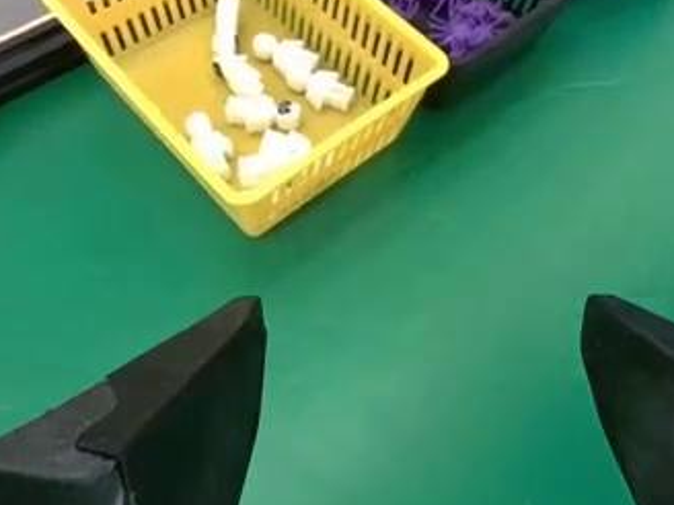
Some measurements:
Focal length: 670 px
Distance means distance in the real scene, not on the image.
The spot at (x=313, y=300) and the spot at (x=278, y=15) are 16 cm apart.
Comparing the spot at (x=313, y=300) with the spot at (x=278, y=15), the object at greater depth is the spot at (x=278, y=15).
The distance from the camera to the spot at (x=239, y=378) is 9 cm.
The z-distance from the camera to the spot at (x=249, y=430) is 10 cm.
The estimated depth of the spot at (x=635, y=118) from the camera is 34 cm.
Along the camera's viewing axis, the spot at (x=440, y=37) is 34 cm out.
